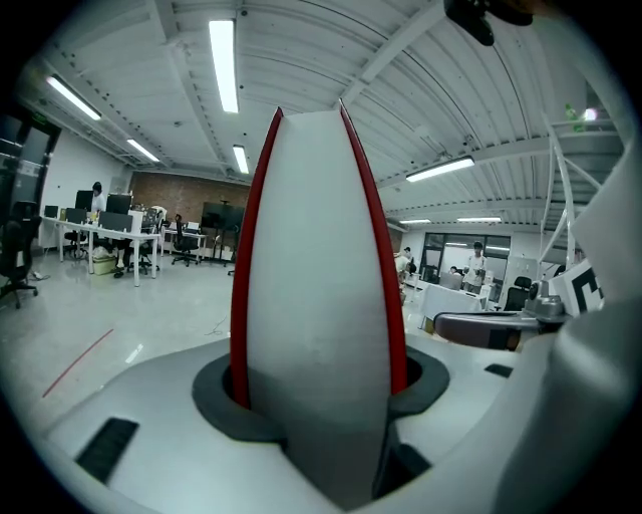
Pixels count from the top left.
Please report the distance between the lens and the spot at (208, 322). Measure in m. Roughly 1.36 m from the viewpoint.
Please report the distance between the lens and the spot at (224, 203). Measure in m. Roughly 3.87 m from the viewpoint.
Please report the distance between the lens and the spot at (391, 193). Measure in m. Roughly 3.92 m from the viewpoint.
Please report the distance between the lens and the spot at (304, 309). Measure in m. Roughly 0.07 m from the viewpoint.
